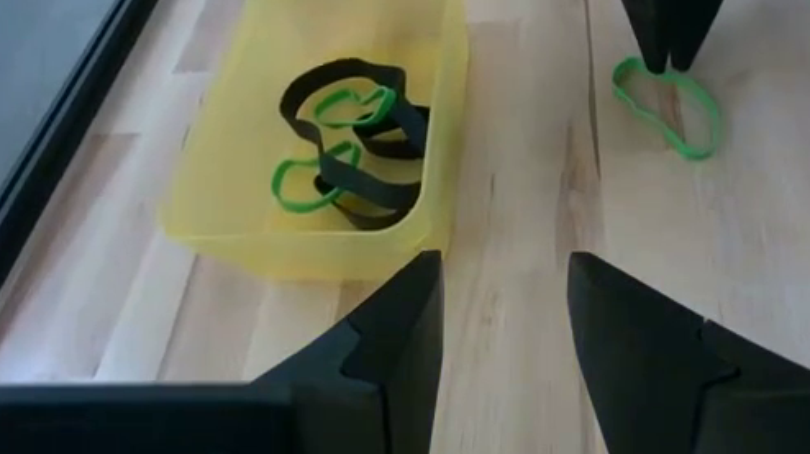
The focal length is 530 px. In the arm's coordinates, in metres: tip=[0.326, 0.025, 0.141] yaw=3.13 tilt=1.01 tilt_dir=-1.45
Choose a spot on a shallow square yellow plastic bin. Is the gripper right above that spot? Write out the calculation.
Shallow square yellow plastic bin: at (368, 5)
Going straight down, the gripper lands at: (555, 426)
Offset right in the picture ~ -0.088 m
Offset up in the picture ~ 0.241 m
Picture right, in the arm's axes = (cos(yaw), sin(yaw)) = (cos(3.13), sin(3.13)) = (-1.000, 0.012)
Picture up, in the arm's axes = (-sin(yaw), cos(yaw)) = (-0.012, -1.000)
Move = offset right * picture right + offset up * picture up = -0.088 * (-1.000, 0.012) + 0.241 * (-0.012, -1.000) = (0.085, -0.242) m
Goal = tip + move = (0.326, 0.025) + (0.085, -0.242) = (0.411, -0.217) m
Length of the move = sqrt(0.085**2 + (-0.242)**2) = 0.256 m
Lined up (within 0.02 m)? 0.256 >= 0.02, so no
